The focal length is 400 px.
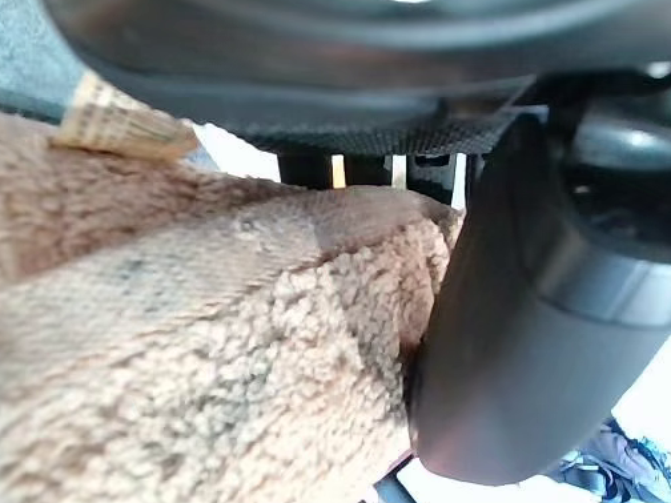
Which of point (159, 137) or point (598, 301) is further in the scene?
point (159, 137)

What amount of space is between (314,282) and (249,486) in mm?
37

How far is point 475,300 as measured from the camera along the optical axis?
66 millimetres

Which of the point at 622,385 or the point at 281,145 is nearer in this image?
the point at 622,385

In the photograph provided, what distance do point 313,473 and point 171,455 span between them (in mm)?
25

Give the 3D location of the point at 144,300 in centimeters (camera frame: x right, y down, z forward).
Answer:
(-3.1, 0.8, 7.1)

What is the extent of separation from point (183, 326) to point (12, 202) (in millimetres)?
35

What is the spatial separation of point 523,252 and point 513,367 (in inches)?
0.86

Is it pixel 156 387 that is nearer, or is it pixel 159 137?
pixel 156 387

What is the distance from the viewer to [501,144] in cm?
6.2

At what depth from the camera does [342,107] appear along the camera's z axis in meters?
0.07

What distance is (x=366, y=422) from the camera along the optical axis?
7.8 cm

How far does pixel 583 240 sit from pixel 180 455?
0.07m

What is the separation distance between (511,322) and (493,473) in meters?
0.04

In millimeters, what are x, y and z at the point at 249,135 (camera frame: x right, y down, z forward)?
(-16, -22, 80)

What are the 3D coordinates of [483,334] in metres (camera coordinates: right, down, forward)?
(0.026, 0.014, 0.066)

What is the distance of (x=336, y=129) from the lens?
0.244 feet

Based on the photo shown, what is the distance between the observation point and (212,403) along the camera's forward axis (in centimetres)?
7.0

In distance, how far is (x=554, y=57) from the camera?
5.0cm

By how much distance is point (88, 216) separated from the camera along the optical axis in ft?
0.26

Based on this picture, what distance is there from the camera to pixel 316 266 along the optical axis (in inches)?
2.97
